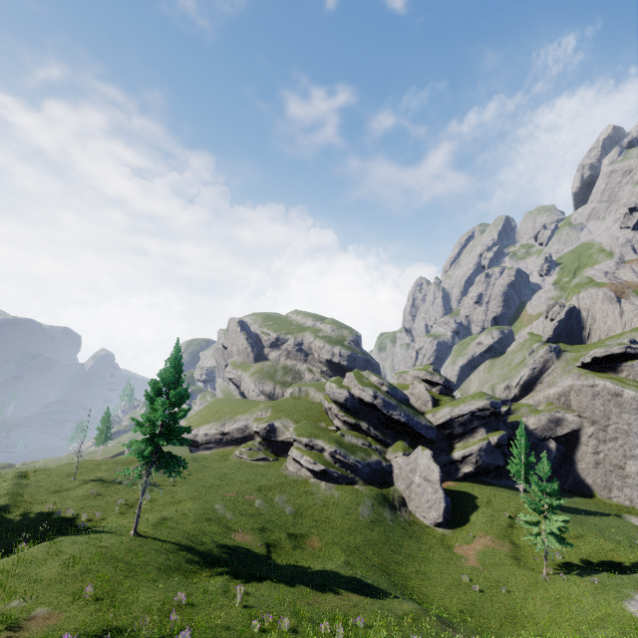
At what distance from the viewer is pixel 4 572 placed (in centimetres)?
1838

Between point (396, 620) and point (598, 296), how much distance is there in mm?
82944

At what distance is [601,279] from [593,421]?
4649 centimetres

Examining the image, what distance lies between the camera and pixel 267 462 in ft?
161

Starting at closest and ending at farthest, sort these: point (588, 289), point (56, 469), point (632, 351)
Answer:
1. point (56, 469)
2. point (632, 351)
3. point (588, 289)

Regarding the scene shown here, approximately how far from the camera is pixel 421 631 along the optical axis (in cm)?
2009

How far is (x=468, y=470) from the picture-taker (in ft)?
157

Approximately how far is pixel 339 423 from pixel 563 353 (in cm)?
5158

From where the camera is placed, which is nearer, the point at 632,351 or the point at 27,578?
the point at 27,578

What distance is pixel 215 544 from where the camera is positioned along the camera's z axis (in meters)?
26.7

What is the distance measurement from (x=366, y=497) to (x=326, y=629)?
24035 millimetres

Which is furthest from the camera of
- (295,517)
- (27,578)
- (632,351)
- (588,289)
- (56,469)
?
(588,289)

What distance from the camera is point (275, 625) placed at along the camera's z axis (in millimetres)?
17141

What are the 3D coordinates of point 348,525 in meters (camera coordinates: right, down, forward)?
(3.28, 23.06, 35.56)

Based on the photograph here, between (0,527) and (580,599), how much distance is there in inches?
1858

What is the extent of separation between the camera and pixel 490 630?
24891mm

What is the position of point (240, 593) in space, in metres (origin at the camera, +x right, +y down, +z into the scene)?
(-5.07, 17.80, 20.67)

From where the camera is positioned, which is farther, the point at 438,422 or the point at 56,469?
the point at 438,422

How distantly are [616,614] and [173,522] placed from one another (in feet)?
114

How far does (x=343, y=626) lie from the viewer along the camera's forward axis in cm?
1850

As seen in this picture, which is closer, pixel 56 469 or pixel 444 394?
pixel 56 469

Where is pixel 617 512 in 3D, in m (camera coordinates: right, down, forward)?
(39.87, 25.89, 42.59)

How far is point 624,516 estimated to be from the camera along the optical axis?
137 ft
